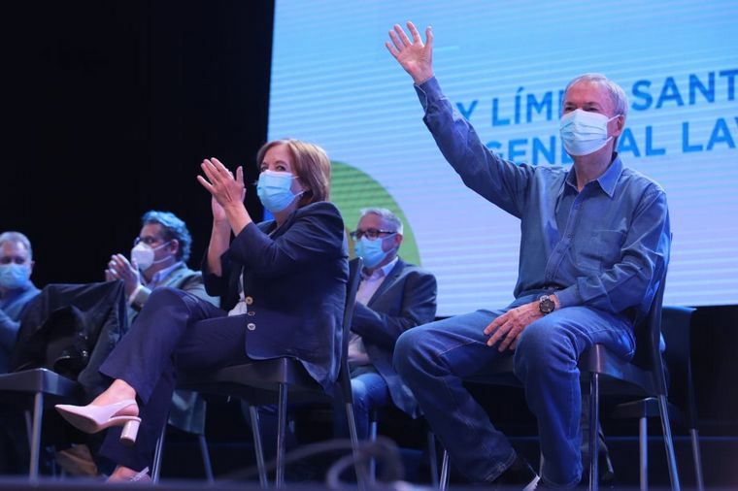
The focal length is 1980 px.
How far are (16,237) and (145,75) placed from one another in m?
1.96

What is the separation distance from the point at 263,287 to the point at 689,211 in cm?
226

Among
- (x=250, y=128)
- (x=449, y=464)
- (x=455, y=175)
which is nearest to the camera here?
(x=449, y=464)

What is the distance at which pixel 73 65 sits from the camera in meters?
11.2

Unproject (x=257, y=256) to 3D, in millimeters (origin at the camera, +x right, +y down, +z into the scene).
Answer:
(-326, 33, 5801)

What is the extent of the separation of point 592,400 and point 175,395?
3.29m

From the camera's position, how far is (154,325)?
222 inches

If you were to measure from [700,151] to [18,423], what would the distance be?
2.88 m

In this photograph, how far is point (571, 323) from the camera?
16.7 feet

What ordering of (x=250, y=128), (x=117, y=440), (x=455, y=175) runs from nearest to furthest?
(x=117, y=440) < (x=455, y=175) < (x=250, y=128)

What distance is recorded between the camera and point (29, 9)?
37.3ft

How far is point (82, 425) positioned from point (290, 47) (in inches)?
200

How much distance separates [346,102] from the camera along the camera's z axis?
372 inches

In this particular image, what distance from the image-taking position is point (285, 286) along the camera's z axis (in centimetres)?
609

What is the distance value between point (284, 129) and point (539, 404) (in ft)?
16.2

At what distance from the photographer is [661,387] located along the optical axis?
217 inches

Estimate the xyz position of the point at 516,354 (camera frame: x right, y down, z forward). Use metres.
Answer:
(0.38, 0.28, 5.14)

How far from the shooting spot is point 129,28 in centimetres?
1106

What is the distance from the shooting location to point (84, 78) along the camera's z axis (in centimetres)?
1122

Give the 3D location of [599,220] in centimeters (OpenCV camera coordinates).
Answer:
(66, -7, 566)

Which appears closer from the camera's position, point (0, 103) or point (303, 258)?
point (303, 258)

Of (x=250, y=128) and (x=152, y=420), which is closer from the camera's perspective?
(x=152, y=420)

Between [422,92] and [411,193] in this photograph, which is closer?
[422,92]
